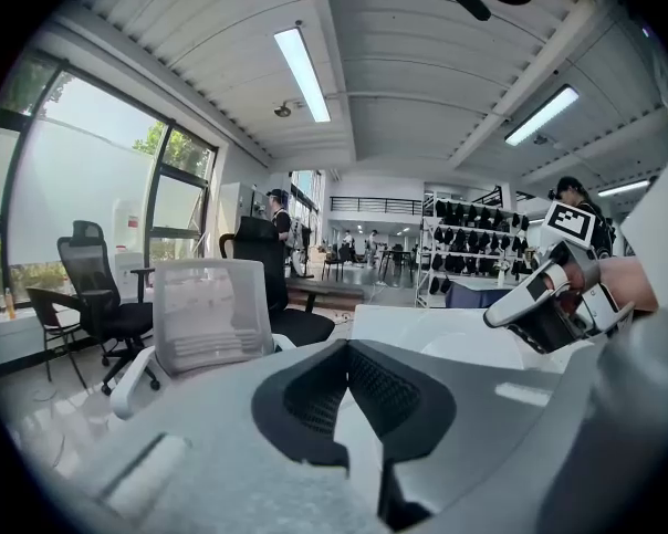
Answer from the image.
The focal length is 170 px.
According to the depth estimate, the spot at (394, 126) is 1.96 m from the camera.
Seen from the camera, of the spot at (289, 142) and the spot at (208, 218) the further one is the spot at (289, 142).
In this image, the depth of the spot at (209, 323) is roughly 0.56 m.
